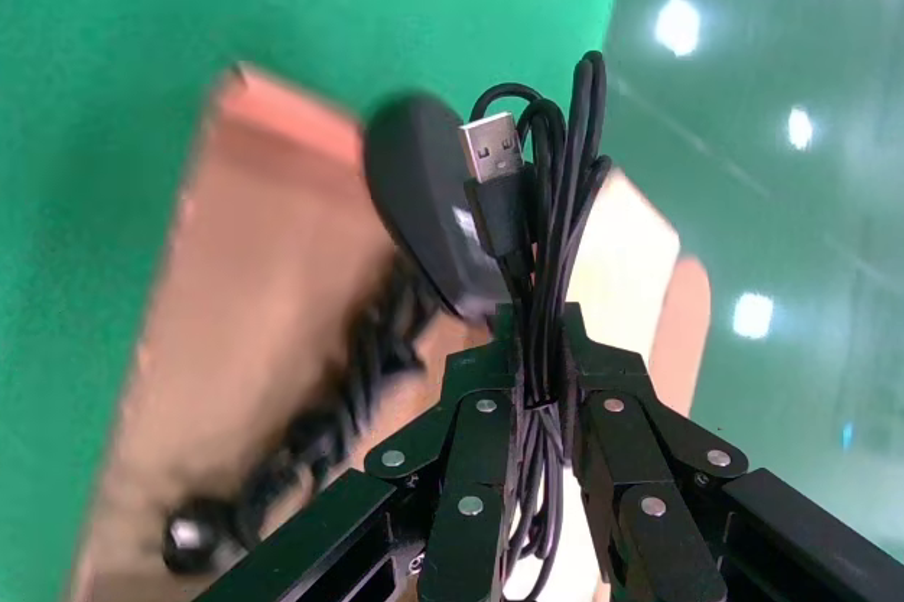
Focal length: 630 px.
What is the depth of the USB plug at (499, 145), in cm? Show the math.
Actual size ≈ 1.1 cm
Edges: (467, 153), (518, 141)
Apparent size = √((518 - 467)² + (153 - 141)²) = 52 px
Depth = focal length × actual size / apparent size = 630 × 1.1 / 52 = 13.3 cm
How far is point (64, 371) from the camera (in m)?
0.26
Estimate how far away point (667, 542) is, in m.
0.08
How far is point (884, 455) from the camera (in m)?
0.85
